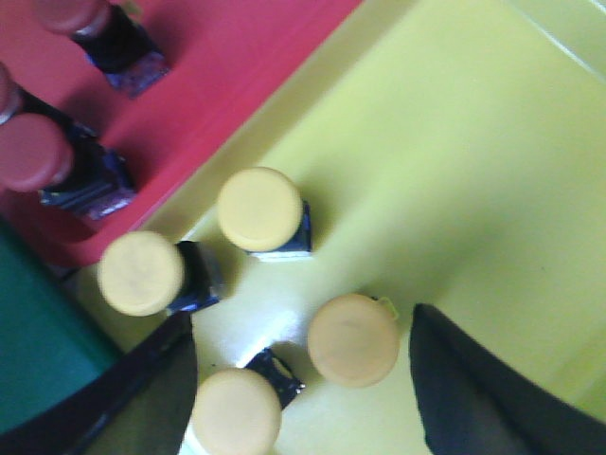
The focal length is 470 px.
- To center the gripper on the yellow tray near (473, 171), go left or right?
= right
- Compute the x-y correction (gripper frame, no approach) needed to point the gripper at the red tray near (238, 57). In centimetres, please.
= left 4.4 / up 6.1
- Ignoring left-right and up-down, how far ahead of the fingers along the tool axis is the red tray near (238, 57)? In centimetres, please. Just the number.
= 21.8
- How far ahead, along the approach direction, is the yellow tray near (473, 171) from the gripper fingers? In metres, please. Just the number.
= 0.167
